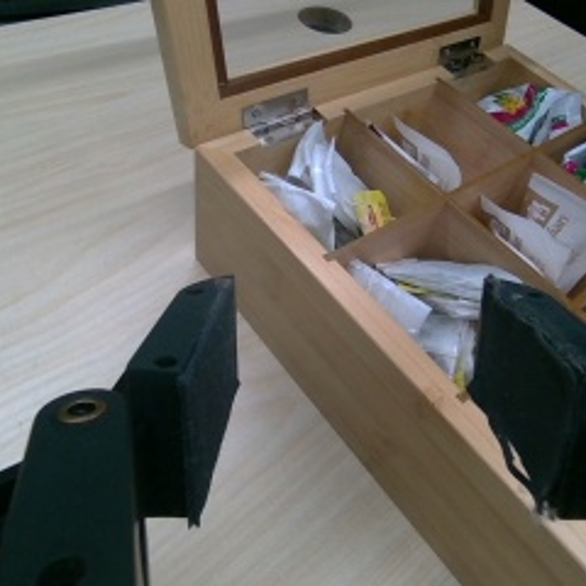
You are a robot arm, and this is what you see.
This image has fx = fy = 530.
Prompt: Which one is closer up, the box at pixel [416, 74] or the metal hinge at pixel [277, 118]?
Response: the metal hinge

